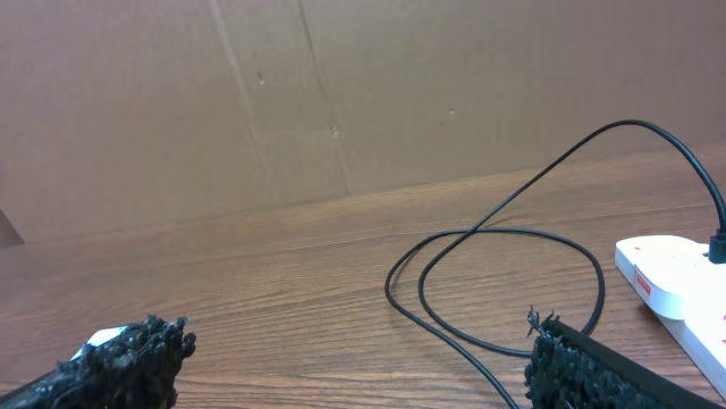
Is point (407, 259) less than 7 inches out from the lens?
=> No.
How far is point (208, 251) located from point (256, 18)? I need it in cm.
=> 37 centimetres.
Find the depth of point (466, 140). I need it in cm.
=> 58 centimetres.
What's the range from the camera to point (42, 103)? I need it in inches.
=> 27 inches.
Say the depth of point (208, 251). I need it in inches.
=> 23 inches.
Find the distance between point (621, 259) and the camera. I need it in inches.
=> 13 inches.
